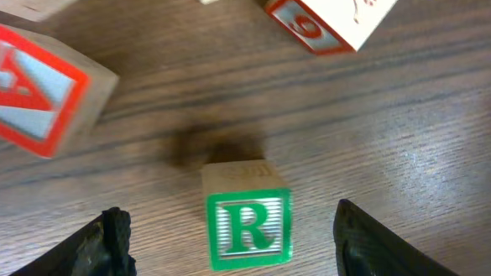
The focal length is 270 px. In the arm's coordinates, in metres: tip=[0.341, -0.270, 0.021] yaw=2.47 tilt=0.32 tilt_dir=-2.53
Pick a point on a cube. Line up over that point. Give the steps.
Cube: at (36, 88)
Where the gripper would land: (219, 222)
Offset right in the picture: about -0.056 m
Offset up in the picture: about 0.046 m
Picture right, in the arm's axes = (cos(yaw), sin(yaw)) = (cos(2.47), sin(2.47)) = (-0.783, 0.622)
Picture up, in the arm's axes = (-sin(yaw), cos(yaw)) = (-0.622, -0.783)
Move = offset right * picture right + offset up * picture up = -0.056 * (-0.783, 0.622) + 0.046 * (-0.622, -0.783) = (0.015, -0.071) m
Goal = tip + move = (0.341, -0.270) + (0.015, -0.071) = (0.356, -0.341) m
Distance to move = sqrt(0.015^2 + (-0.071)^2) = 0.073 m
Lined up before moving (within 0.02 m)? 0.073 >= 0.02, so no
